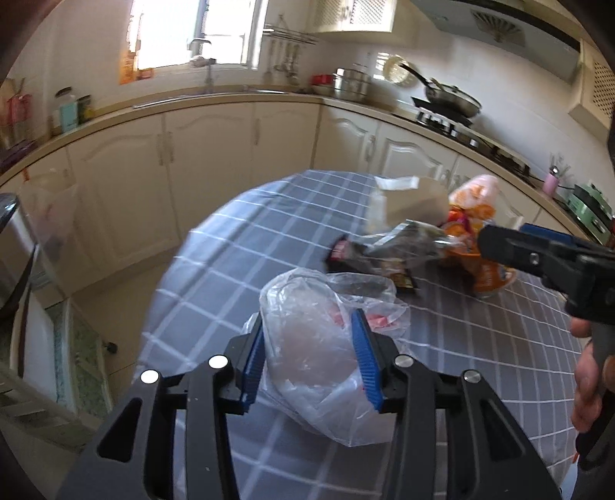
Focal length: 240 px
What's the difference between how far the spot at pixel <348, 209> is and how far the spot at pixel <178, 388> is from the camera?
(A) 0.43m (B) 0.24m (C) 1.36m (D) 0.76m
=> B
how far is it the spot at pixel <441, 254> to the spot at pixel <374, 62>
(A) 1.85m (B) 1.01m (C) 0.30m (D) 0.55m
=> A
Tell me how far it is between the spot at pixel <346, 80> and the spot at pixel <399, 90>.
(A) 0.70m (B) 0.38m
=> B
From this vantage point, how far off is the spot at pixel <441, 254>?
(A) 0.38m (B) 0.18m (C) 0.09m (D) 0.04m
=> B
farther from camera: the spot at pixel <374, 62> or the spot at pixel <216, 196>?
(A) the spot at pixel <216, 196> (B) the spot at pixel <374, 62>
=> B
